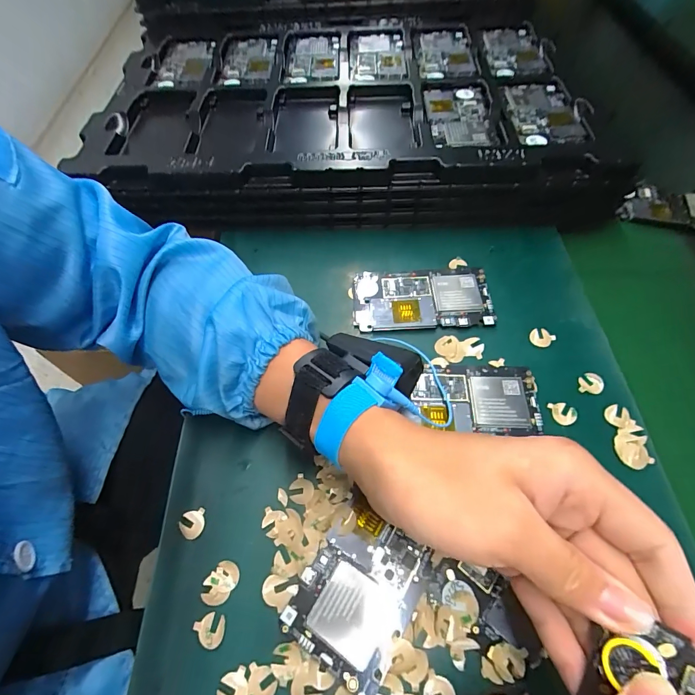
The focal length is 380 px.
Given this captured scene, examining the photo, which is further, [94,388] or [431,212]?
[94,388]

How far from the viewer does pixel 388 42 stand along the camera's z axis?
1.693 ft

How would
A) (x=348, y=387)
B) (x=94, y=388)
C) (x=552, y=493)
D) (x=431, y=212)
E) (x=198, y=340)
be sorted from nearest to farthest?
(x=552, y=493) → (x=348, y=387) → (x=198, y=340) → (x=431, y=212) → (x=94, y=388)

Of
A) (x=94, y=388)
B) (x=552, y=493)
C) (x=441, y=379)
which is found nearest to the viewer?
(x=552, y=493)

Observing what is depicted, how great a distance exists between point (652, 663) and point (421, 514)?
0.098m

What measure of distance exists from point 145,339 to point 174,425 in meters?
0.176

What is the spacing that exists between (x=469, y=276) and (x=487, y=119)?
0.185 m

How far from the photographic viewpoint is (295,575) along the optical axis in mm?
247

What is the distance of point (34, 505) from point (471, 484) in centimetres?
30.9

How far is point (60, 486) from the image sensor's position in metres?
0.297

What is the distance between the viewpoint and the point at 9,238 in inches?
8.50

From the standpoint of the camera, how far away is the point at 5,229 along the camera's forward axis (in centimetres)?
21.3

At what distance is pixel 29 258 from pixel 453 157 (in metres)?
0.357

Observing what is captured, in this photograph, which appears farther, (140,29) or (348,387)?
(140,29)

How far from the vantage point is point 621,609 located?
16.0 cm

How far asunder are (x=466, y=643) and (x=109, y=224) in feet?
1.167

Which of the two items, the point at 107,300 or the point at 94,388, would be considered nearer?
the point at 107,300

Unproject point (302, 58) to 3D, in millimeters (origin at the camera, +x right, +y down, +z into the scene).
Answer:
(-58, -376, 481)

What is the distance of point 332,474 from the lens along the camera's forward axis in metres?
0.276

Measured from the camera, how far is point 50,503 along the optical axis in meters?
0.287

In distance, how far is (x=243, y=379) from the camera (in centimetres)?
25.4

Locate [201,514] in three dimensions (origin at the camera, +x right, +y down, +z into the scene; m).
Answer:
(-0.103, 0.117, 0.265)

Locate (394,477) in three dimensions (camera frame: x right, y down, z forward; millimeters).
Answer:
(22, 62, 183)
